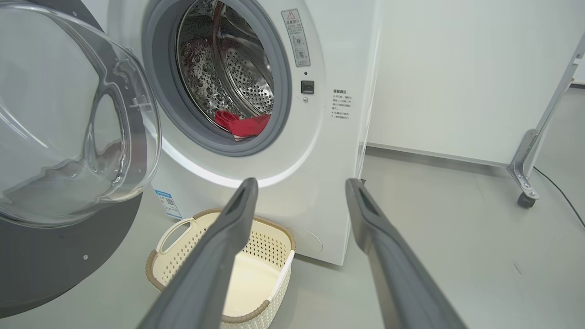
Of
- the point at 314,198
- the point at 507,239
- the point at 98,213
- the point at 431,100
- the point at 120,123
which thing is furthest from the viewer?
the point at 431,100

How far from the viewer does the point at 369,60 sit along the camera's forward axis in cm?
30.1

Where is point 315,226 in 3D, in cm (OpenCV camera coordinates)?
(5.5, 10.4, 51.6)

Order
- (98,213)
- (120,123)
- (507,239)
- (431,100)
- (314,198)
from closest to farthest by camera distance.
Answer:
1. (120,123)
2. (98,213)
3. (314,198)
4. (507,239)
5. (431,100)

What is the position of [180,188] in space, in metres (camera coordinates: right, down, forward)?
(-0.296, 0.019, 0.599)

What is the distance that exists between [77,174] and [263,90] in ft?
1.95

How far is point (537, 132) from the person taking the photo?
2.415 feet

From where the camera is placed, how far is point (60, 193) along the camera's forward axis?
23.4 centimetres

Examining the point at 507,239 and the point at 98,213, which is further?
the point at 507,239

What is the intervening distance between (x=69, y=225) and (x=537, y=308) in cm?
92.3

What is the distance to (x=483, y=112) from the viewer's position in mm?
764

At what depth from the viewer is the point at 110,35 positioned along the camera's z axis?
16.53 inches

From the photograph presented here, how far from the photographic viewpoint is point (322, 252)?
0.57 meters

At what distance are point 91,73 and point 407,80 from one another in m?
0.87

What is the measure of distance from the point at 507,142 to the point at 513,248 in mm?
402

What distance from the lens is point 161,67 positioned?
1.495 ft

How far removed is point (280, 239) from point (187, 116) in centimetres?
35.8

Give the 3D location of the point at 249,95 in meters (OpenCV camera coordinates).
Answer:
(-0.138, -0.281, 0.740)

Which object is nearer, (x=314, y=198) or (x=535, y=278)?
(x=314, y=198)

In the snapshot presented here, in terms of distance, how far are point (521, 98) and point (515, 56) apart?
0.464 ft

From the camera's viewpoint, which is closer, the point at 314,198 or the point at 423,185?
the point at 314,198

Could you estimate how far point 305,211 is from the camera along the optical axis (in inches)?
19.59

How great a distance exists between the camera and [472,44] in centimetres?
66.9
